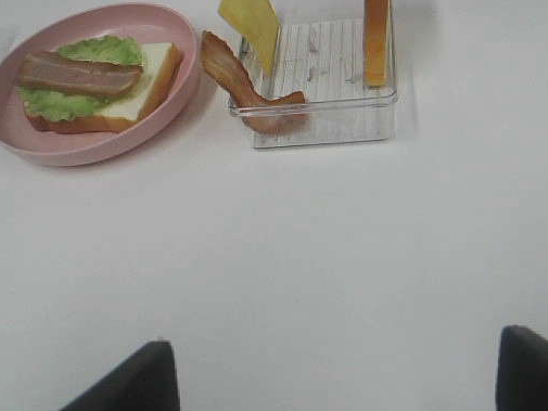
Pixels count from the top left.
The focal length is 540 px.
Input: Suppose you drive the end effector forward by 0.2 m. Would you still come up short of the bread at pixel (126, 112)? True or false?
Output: true
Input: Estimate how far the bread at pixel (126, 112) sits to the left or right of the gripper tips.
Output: 166 mm to the left
